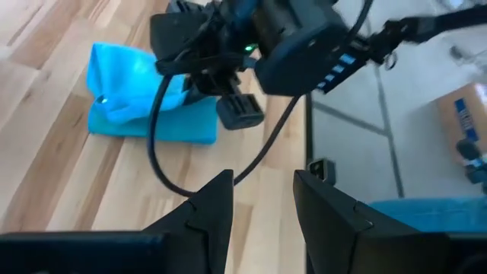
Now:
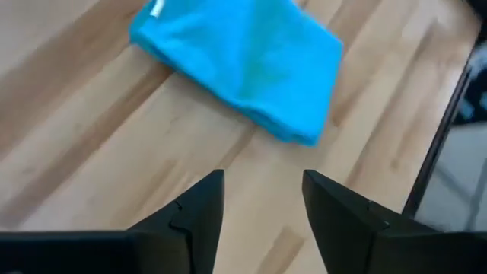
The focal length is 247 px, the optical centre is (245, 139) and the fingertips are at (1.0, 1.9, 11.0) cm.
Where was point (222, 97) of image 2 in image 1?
[162, 141]
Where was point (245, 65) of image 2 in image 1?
[168, 116]
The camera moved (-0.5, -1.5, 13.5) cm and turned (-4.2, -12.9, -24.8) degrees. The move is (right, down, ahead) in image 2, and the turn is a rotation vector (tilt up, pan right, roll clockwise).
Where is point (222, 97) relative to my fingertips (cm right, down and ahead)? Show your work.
In image 1: (162, 141)
Lens distortion: small
Without the rotation = (162, 141) rotated by (4.2, 12.9, 24.8) degrees = (229, 102)
Shift in x = 229 − 222 = 7 px, too small to triangulate
Depth ≈ 22.2 cm
Right of the camera = (x − centre x) × depth ÷ focal length = (222 − 245) × 22.2 ÷ 247 = -2.1 cm
Down from the camera = (y − centre y) × depth ÷ focal length = (97 − 139) × 22.2 ÷ 247 = -3.8 cm
From the fingertips = (right, down, depth) − fingertips = (-2.1, -3.8, 22.2) − (1.0, 1.9, 11.0) = (-3.1, -5.7, 11.2) cm
Is that point where the fingertips would close? no
